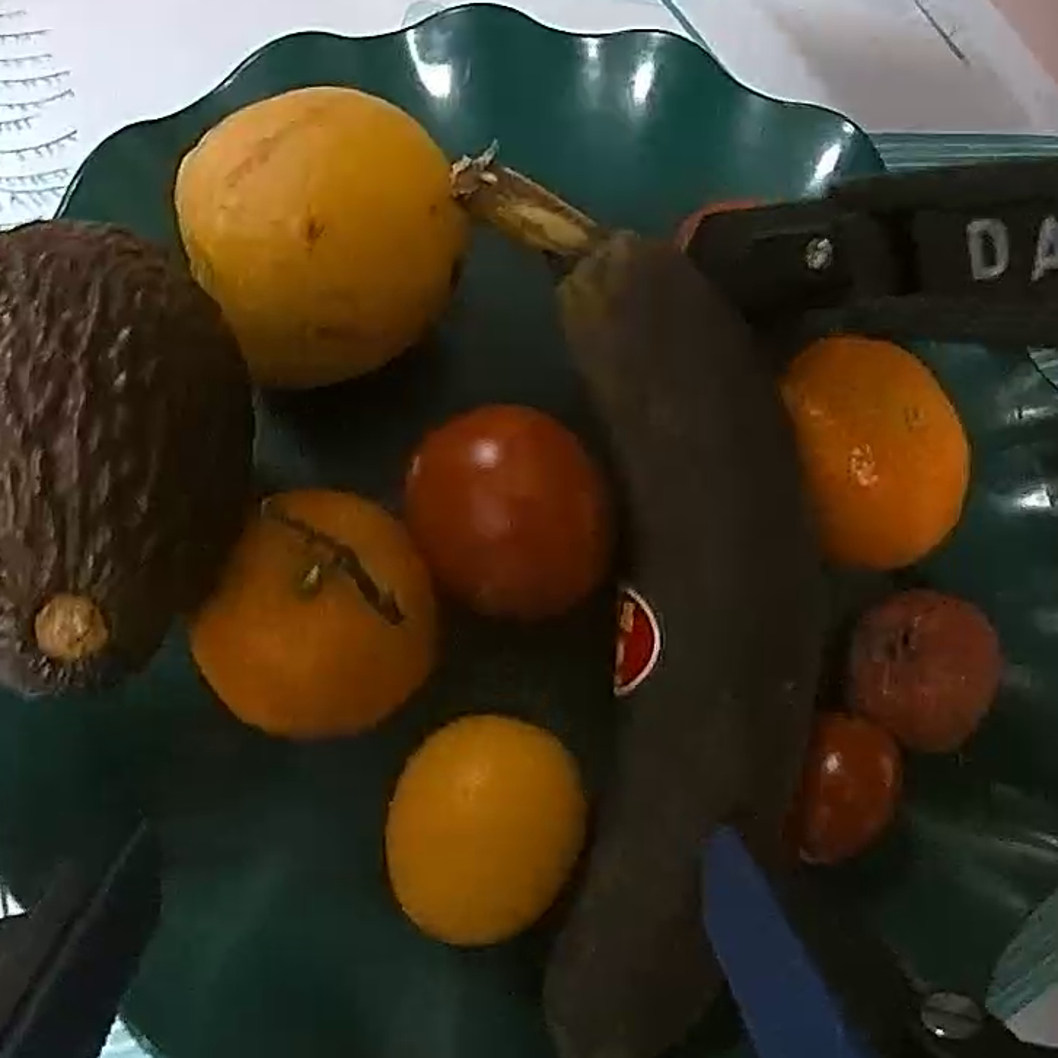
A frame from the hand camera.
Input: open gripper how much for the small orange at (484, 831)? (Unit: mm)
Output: 30 millimeters
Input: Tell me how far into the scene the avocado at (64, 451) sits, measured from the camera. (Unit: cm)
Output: 10.1 centimeters
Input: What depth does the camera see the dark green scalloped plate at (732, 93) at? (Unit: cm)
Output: 18.1 centimeters
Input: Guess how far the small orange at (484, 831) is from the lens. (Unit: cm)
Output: 12.8 centimeters
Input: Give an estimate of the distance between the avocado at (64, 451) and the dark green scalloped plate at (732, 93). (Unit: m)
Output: 0.176 meters
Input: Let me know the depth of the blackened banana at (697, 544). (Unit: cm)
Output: 13.5 centimeters
